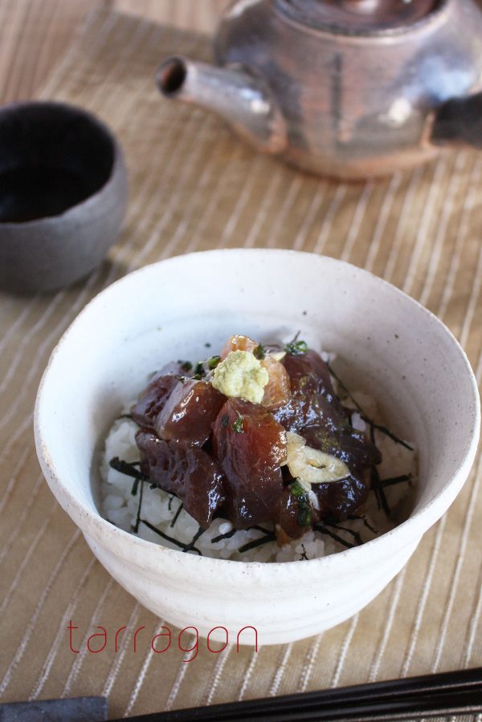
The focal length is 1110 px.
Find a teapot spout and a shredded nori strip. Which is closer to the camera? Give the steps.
Teapot spout: at (226, 99), depth: about 44.5 cm
Shredded nori strip: at (366, 416), depth: about 35.4 cm
Comparison: 35.4 < 44.5
Closer: shredded nori strip
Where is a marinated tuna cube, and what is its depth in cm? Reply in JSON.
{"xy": [250, 461], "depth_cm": 30.3}
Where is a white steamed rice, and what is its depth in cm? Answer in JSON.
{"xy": [228, 546], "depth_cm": 31.5}
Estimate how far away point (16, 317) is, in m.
0.436
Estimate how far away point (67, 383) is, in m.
0.325
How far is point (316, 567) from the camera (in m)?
0.273
